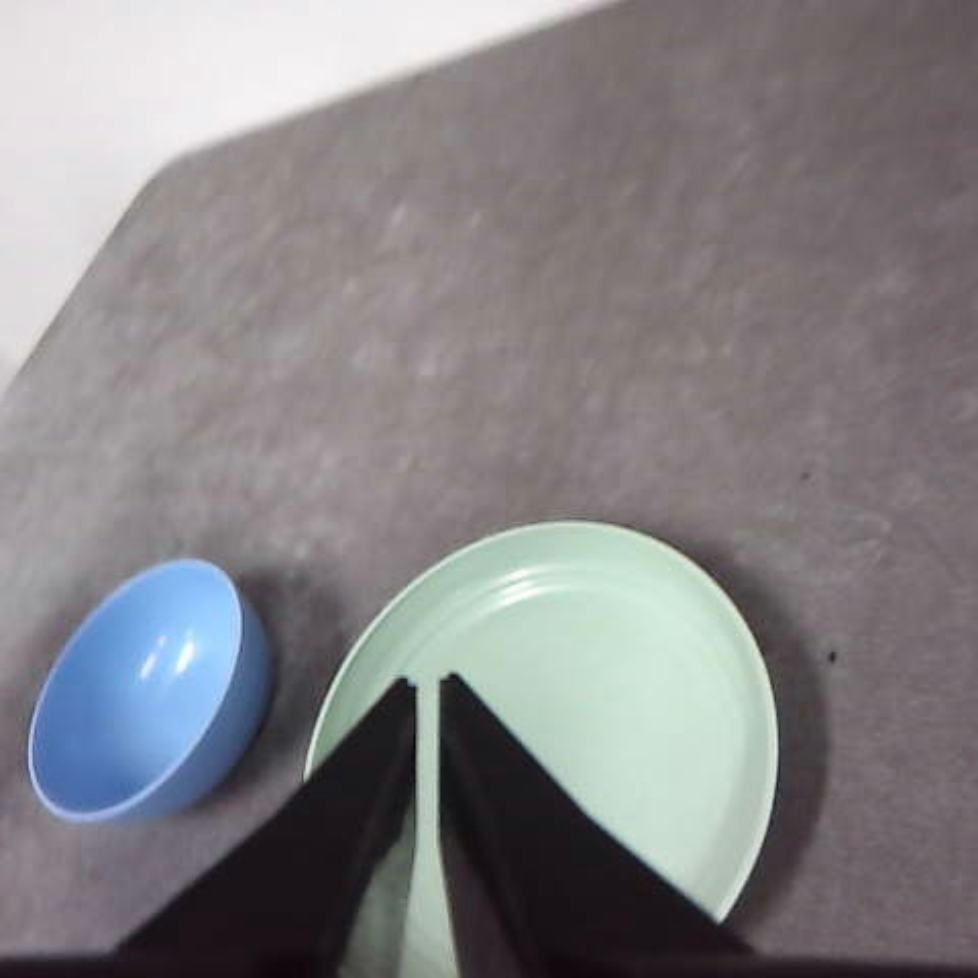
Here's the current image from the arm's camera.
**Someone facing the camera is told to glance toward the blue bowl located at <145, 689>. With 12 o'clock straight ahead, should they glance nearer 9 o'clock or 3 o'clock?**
3 o'clock.

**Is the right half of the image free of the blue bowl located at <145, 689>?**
Yes.

